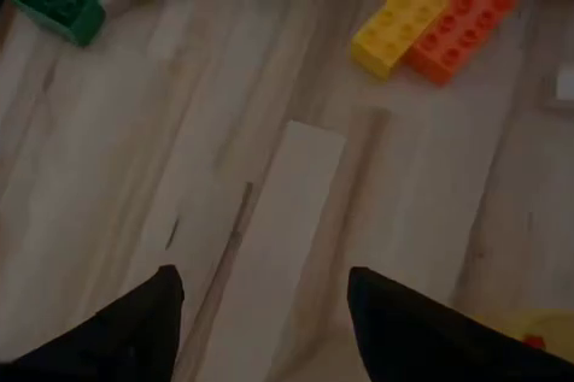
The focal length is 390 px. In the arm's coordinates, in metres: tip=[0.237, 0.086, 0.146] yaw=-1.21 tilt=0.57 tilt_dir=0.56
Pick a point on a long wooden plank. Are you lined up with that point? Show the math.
Long wooden plank: pixel (271, 258)
Where the gripper would land: (280, 296)
Gap right in the picture ≈ -0.005 m
Gap up in the picture ≈ 0.026 m
Picture right, in the arm's axes = (cos(yaw), sin(yaw)) = (cos(-1.21), sin(-1.21)) = (0.353, -0.936)
Picture up, in the arm's axes = (-sin(yaw), cos(yaw)) = (0.936, 0.353)
Move = gap right · picture right + gap up · picture up = -0.005 · (0.353, -0.936) + 0.026 · (0.936, 0.353) = (0.023, 0.014) m
Goal = tip + move = (0.237, 0.086) + (0.023, 0.014) = (0.260, 0.100) m
Length of the move = √(0.023² + 0.014²) = 0.027 m
Lined up (within 0.02 m)? 0.027 ≥ 0.02, so no
